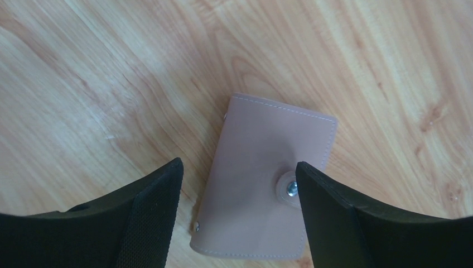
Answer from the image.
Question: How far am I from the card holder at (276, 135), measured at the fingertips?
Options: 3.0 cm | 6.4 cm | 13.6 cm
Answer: 3.0 cm

